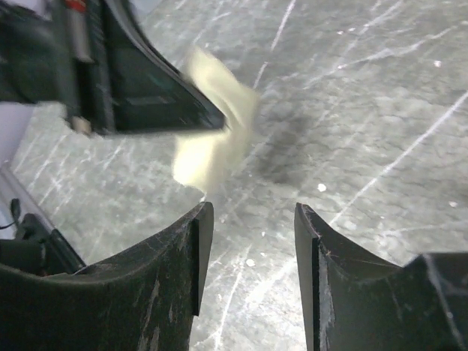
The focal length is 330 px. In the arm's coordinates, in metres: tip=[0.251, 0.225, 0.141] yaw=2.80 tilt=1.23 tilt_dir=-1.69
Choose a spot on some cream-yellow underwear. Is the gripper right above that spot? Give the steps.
Cream-yellow underwear: pixel (214, 137)
Where the gripper would land: (349, 234)
Error right in the image ~ -0.073 m
Error up in the image ~ 0.070 m
Image right, in the arm's axes = (cos(yaw), sin(yaw)) = (cos(2.80), sin(2.80)) = (-0.942, 0.335)
Image up, in the arm's axes = (-sin(yaw), cos(yaw)) = (-0.335, -0.942)
Move = error right * image right + error up * image up = -0.073 * (-0.942, 0.335) + 0.070 * (-0.335, -0.942) = (0.045, -0.090) m
New position = tip + move = (0.251, 0.225) + (0.045, -0.090) = (0.296, 0.135) m
Length of the move = sqrt(0.045**2 + (-0.090)**2) = 0.101 m
Lined up (within 0.02 m)? 0.101 >= 0.02, so no
